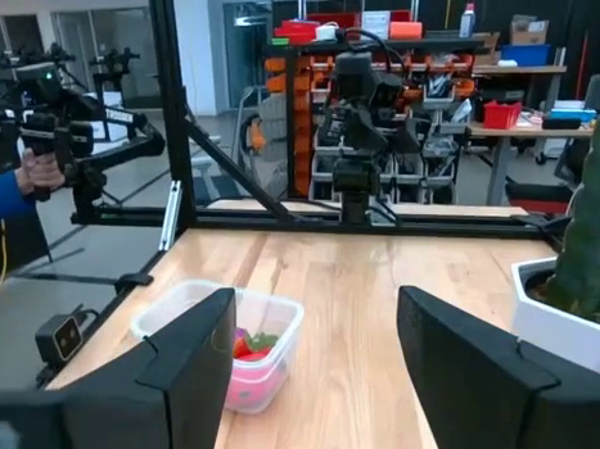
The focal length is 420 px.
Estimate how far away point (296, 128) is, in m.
2.744
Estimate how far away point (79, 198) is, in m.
0.904
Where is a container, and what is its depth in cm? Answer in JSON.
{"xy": [528, 55], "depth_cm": 406.8}
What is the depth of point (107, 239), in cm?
291.1
